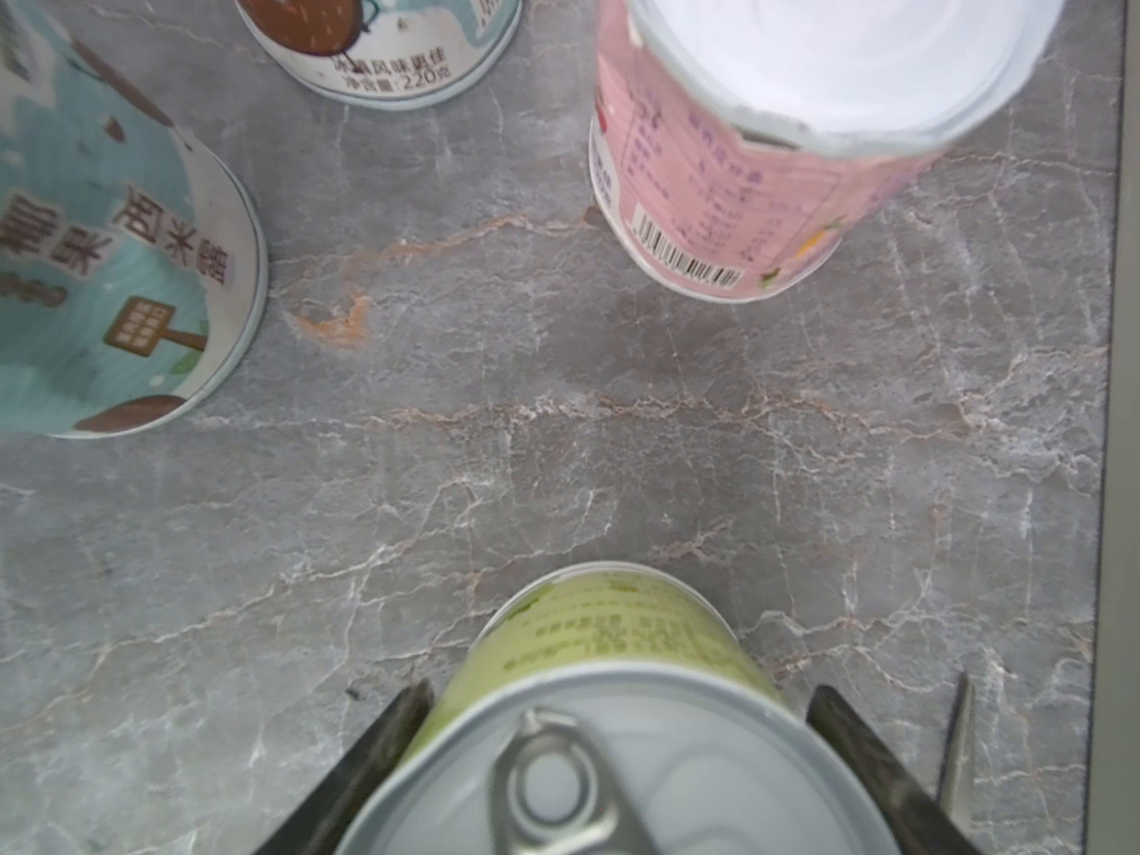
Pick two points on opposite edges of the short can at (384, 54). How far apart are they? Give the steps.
True size: about 5.5 cm
Opposite edges: (270, 54), (500, 54)
Size in the image = 500 - 270 = 230 px
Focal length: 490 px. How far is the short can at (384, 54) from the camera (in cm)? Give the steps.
Depth = focal length * true size / size in the image = 490 * 5.5 / 230 = 11.7 cm
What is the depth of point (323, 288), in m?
0.122
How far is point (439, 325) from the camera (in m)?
0.124
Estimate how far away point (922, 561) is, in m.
0.131
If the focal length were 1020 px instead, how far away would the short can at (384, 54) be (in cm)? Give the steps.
Depth = focal length * true size / size in the image = 1020 * 5.5 / 230 = 24.4 cm
